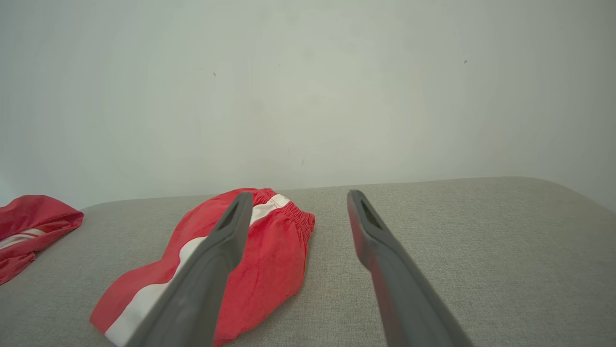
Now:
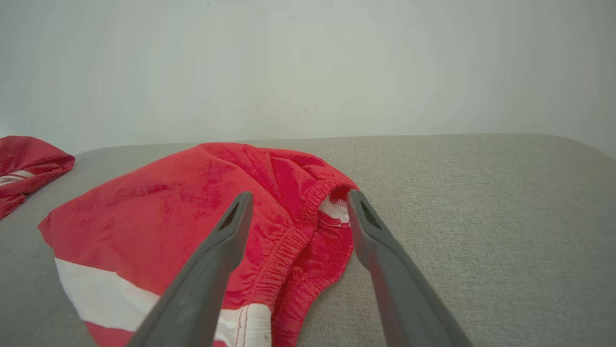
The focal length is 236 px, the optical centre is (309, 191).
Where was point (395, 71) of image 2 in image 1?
[381, 126]
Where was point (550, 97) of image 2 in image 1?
[521, 142]
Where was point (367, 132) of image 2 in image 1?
[360, 179]
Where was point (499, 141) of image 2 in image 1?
[480, 186]
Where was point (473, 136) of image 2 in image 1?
[456, 182]
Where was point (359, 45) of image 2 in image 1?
[348, 105]
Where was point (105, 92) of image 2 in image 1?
[113, 148]
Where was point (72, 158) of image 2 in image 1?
[81, 214]
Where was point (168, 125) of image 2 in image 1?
[172, 177]
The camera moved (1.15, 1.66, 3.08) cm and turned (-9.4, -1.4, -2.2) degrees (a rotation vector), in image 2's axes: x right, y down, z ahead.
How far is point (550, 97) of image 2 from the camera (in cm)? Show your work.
Match in image 1: (521, 142)
Lens distortion: too large to triangulate
Depth: about 47.9 cm
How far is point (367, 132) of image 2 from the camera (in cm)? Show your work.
Match in image 1: (360, 179)
Lens distortion: small
Corrected for the turn = (360, 179) rotated by (9.4, 1.4, 2.2) degrees = (368, 141)
Shift in y = 141 - 132 = 9 px, too small to triangulate
Depth: about 58.6 cm
